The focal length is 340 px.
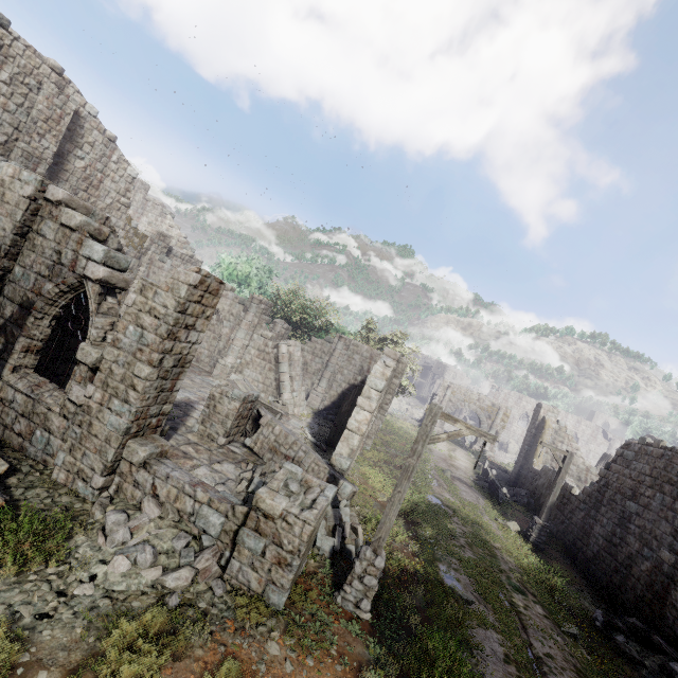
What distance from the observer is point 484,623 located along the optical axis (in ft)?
28.3

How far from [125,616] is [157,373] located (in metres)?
4.42

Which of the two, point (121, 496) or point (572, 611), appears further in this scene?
point (572, 611)

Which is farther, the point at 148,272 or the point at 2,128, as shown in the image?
the point at 148,272

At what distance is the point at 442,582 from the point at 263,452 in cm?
703

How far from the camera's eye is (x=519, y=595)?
10766mm

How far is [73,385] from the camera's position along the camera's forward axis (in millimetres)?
8203

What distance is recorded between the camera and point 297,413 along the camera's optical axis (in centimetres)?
2155

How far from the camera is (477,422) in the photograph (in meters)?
68.5

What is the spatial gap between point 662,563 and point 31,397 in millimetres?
20477

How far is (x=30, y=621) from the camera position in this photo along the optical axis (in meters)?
4.77

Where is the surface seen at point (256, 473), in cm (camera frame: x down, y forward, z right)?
(422, 1066, -258)

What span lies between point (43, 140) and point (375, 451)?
77.2 feet

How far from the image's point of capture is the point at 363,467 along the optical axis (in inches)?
658

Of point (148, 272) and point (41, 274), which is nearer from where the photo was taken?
point (41, 274)

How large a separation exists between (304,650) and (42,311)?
990cm

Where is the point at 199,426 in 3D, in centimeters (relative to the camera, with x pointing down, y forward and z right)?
(325, 1261, -518)

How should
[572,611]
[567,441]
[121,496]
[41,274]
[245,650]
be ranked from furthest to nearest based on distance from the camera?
[567,441], [572,611], [41,274], [121,496], [245,650]

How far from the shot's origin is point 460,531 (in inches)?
545

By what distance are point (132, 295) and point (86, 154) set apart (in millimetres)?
17099

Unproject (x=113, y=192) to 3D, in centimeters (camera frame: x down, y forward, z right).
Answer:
(-912, 2108, -1400)

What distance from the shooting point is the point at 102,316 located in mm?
8641

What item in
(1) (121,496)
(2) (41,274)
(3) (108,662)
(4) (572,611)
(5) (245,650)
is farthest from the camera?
(4) (572,611)
